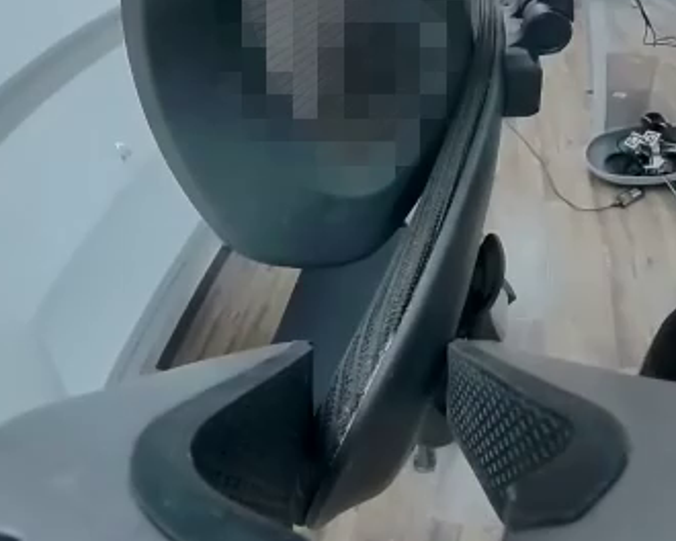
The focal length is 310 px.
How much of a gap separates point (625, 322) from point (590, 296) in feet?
0.452

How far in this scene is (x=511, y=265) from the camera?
1015 millimetres

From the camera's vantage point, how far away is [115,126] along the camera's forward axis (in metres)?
1.248

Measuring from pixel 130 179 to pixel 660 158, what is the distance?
7.361 feet

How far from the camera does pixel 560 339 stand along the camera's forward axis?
2.709 ft

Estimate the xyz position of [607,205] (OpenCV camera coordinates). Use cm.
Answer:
(99.4, -19.0, 88.6)

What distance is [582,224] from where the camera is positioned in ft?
3.016

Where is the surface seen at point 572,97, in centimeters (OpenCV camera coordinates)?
(123.7, -85.8, 117.7)

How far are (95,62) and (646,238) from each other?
2440 millimetres

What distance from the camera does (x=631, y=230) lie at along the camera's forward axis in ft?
2.635

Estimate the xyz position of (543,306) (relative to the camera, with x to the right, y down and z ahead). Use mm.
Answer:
(656, 143, 893)

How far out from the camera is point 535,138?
1.194m

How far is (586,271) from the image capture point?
852mm

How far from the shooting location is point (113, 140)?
4.112 feet

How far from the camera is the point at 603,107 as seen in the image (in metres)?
0.848

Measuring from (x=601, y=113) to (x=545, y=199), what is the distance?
0.441 m
